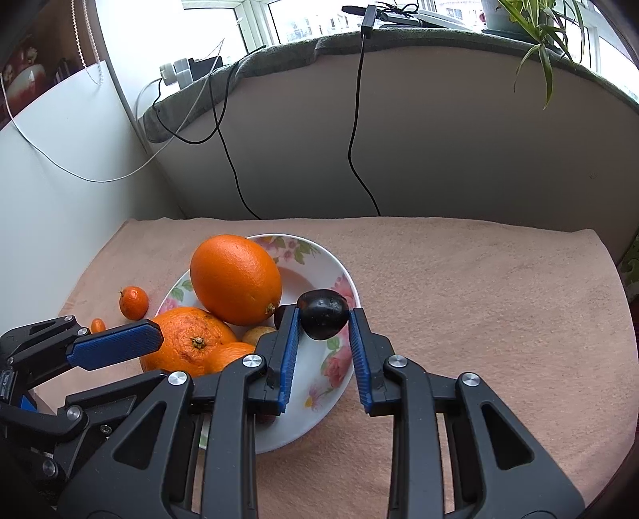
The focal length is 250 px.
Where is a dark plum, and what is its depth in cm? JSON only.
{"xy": [324, 314], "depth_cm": 11.2}
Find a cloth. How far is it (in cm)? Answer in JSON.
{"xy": [479, 288], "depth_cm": 16.5}
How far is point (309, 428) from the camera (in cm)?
10.3
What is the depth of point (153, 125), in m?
0.378
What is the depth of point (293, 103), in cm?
29.9
